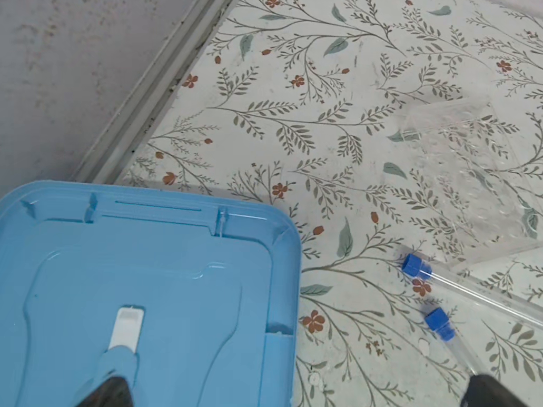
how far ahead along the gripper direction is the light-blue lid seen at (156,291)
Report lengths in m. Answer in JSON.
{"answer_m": 0.148}
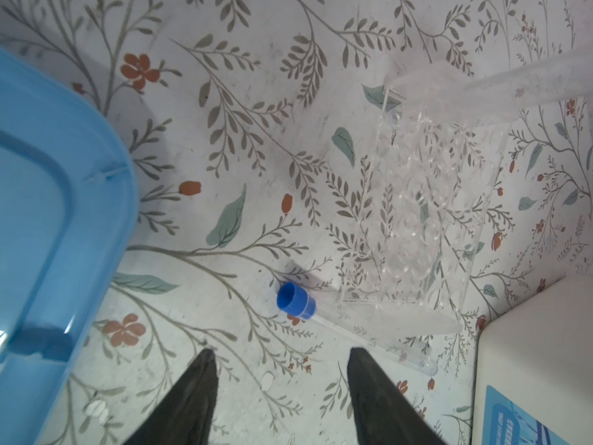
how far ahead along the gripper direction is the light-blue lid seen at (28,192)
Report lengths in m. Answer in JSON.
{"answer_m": 0.024}
